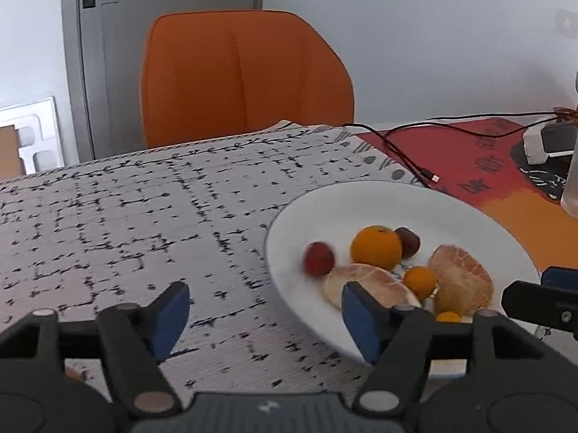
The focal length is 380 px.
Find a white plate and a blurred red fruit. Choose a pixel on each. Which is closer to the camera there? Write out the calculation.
White plate: at (452, 205), depth ≈ 31.3 cm
Blurred red fruit: at (318, 259), depth ≈ 26.2 cm
Comparison: 26.2 < 31.3
Answer: blurred red fruit
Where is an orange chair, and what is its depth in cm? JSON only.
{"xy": [246, 76], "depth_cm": 76.8}
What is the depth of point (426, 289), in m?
0.244
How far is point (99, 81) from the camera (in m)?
1.435
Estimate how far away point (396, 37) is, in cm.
99.7
